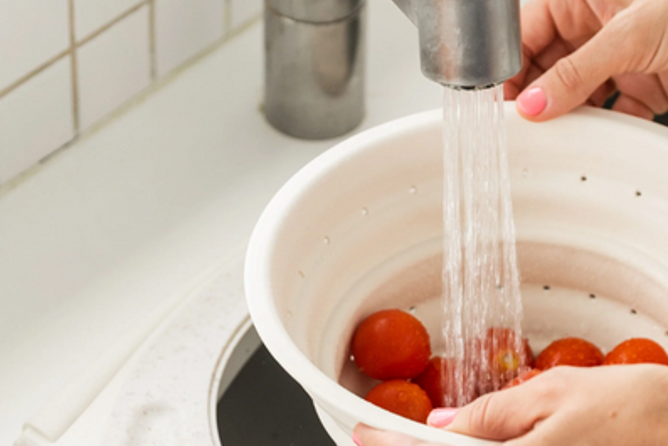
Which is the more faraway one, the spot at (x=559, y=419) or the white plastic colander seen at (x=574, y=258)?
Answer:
the white plastic colander seen at (x=574, y=258)
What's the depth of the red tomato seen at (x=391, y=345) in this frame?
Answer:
80.5 centimetres
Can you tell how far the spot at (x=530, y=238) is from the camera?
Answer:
83.1 centimetres
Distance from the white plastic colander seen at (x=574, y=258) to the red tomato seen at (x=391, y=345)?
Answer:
9.8 centimetres
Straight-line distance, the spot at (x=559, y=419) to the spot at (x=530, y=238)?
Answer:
18.7 centimetres
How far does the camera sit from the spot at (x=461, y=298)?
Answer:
80.4 centimetres
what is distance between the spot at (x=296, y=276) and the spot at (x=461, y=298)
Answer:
8.5 centimetres
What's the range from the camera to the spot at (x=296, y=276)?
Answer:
75.7 centimetres
